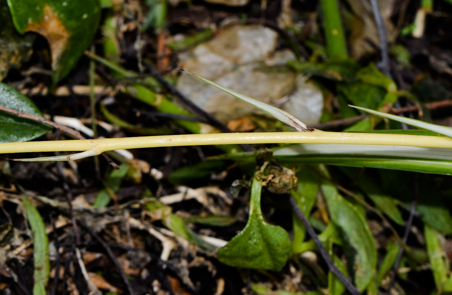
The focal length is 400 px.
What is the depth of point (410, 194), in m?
0.145
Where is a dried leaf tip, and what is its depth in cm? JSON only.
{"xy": [261, 106], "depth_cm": 9.8}
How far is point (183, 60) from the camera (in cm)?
16.5
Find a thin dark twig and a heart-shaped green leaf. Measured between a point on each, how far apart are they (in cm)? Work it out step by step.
Thin dark twig: at (405, 233), depth: about 14.6 cm
Heart-shaped green leaf: at (257, 240), depth: about 11.9 cm
Gap across the image: about 5.7 cm
Depth gap = 14.6 - 11.9 = 2.7 cm
Distance = sqrt(gap across the image^2 + depth gap^2) = sqrt(5.7^2 + 2.7^2) = 6.3 cm
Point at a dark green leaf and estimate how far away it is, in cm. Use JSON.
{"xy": [353, 235], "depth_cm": 13.7}
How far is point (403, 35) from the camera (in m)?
0.185
